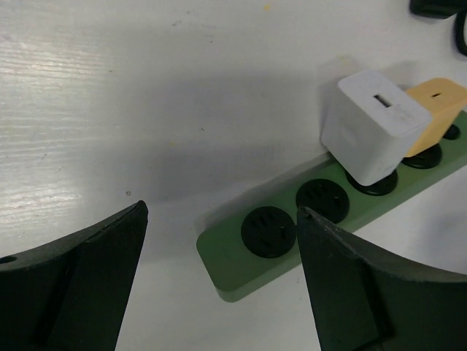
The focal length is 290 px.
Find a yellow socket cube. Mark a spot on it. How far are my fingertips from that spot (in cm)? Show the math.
Where the fingertips would meet: pixel (221, 211), depth ~ 14.9 cm
Yellow socket cube: pixel (440, 95), depth ~ 18.8 cm
Ahead = object depth - fingertip depth = 18.8 - 14.9 = 3.9 cm
Right of the fingertips ~ 14.5 cm
Down from the fingertips ~ -7.2 cm
Distance = sqrt(ahead**2 + right**2 + down**2) = sqrt(3.9**2 + 14.5**2 + (-7.2)**2) = 16.7 cm
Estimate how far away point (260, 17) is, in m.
0.187
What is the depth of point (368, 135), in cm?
17.5
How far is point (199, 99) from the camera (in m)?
0.189
